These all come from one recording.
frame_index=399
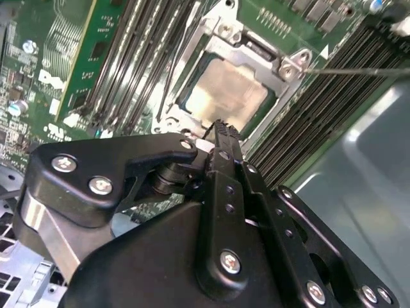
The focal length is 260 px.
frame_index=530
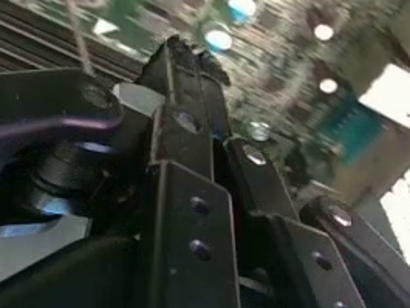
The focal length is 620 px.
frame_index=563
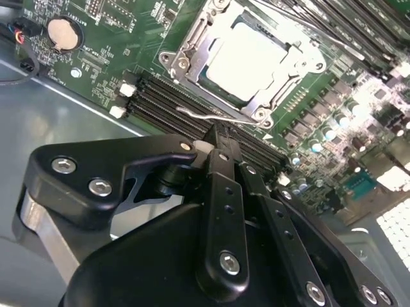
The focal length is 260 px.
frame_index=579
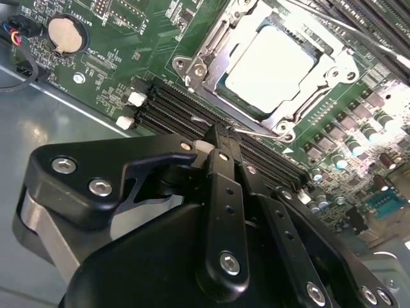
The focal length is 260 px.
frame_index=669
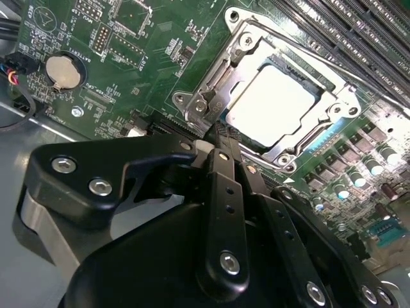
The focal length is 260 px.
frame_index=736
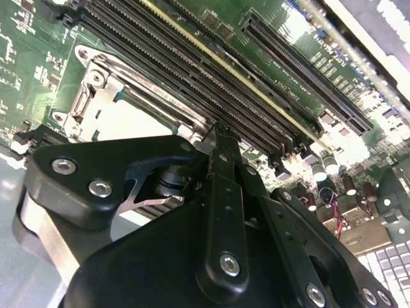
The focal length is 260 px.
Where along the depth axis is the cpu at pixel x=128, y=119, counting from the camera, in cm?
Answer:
15.6 cm
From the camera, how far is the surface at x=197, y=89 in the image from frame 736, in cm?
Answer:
14.3 cm
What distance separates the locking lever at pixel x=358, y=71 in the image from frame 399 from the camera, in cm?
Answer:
16.1 cm
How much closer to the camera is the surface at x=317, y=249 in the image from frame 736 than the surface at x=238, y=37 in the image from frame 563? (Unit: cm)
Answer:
6.8 cm
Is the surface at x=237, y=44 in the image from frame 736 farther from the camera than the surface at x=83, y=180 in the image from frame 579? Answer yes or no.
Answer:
yes
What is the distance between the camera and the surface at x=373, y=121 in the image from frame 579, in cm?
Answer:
17.7 cm
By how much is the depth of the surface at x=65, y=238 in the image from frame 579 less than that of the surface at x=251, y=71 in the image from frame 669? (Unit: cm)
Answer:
7.7 cm
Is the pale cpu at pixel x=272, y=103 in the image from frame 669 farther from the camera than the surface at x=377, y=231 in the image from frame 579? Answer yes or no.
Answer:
no
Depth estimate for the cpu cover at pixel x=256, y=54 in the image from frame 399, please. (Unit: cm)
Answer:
15.2 cm
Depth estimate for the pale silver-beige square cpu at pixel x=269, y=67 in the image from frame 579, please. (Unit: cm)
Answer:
15.2 cm
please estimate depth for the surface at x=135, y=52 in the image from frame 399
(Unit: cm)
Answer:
15.5 cm
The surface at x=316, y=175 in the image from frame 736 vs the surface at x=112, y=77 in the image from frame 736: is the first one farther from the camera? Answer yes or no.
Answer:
yes
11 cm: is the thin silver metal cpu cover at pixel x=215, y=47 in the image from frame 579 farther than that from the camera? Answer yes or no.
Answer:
yes
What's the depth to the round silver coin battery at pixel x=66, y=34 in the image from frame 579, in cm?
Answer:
15.0 cm
